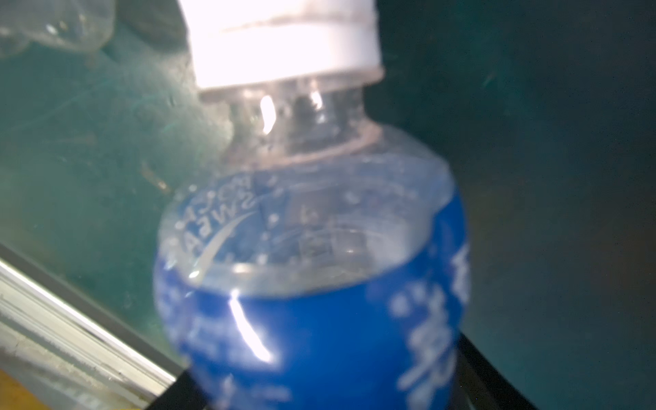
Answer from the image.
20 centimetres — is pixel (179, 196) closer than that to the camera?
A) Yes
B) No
A

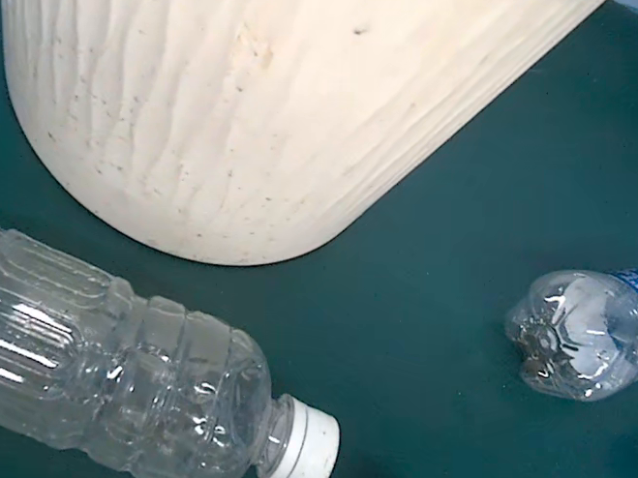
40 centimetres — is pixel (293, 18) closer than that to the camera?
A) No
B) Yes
B

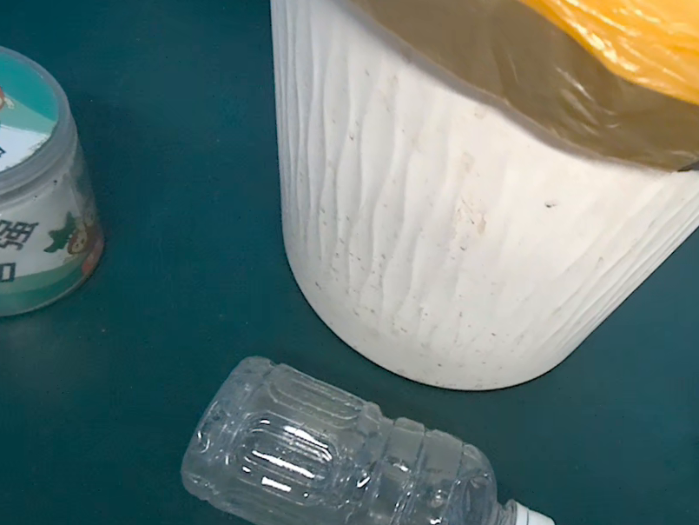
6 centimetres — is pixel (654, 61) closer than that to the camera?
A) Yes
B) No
B

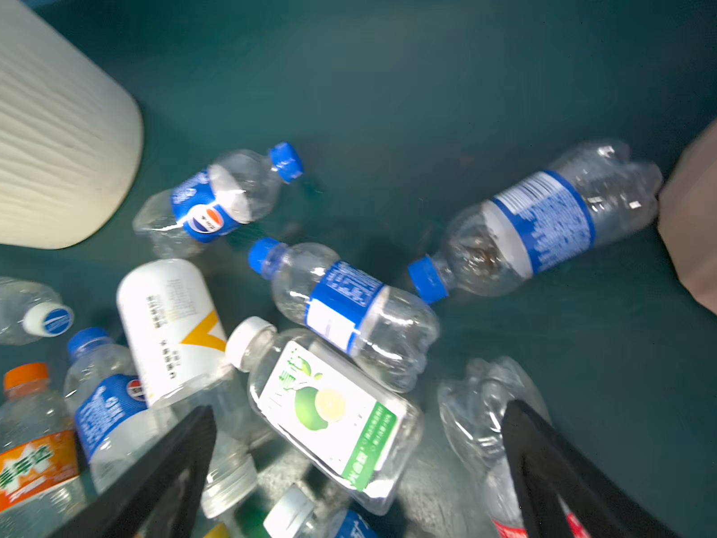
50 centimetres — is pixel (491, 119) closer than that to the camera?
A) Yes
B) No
A

